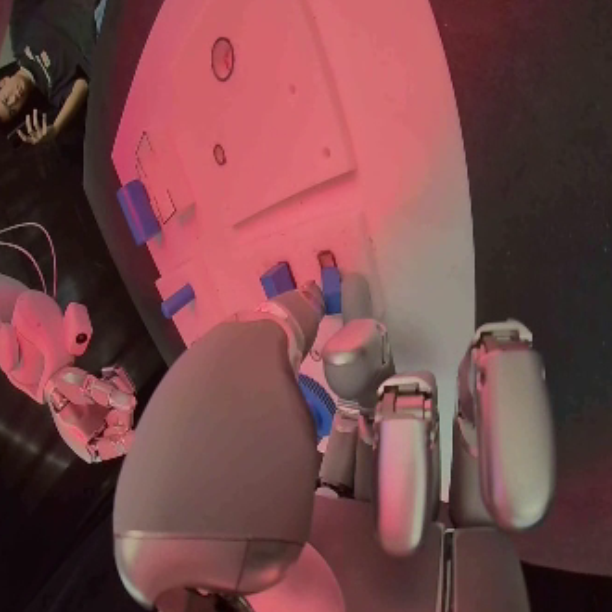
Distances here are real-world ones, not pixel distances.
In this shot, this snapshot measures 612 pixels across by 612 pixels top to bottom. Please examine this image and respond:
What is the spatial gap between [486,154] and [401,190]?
0.128ft

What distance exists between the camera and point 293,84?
109 millimetres

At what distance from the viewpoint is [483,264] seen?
0.093 metres

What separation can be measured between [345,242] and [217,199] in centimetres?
10.8

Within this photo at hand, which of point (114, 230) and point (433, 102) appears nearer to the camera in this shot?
point (433, 102)

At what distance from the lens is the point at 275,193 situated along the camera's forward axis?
0.472 feet

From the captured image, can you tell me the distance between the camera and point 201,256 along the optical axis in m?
0.240

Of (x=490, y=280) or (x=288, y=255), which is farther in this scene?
(x=288, y=255)

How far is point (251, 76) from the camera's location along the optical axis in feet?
0.389

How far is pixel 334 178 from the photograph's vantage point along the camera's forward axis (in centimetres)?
12.4

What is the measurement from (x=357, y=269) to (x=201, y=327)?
0.742 feet

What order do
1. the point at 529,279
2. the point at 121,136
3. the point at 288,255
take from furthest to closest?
the point at 121,136
the point at 288,255
the point at 529,279

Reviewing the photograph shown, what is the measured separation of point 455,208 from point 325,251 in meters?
0.070

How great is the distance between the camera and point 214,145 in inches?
6.18

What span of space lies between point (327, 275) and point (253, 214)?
0.208 ft

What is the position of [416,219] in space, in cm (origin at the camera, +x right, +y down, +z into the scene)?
(4.9, -3.2, 10.7)

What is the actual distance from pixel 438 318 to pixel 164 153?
0.223m

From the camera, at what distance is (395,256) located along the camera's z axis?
0.120 metres

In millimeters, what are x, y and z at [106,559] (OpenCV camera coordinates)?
(-743, 703, 548)

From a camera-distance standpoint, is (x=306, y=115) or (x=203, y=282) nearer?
(x=306, y=115)

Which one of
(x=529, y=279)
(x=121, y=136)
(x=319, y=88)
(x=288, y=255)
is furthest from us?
(x=121, y=136)

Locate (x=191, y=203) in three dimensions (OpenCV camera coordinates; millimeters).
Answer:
(-99, -74, 204)

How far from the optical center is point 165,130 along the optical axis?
0.179 meters
